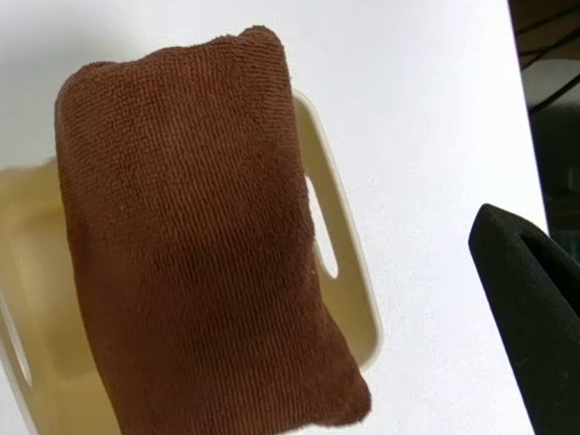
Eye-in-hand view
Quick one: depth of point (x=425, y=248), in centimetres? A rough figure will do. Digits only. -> 38
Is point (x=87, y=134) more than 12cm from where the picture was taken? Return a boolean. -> true
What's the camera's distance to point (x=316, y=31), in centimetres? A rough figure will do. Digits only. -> 37
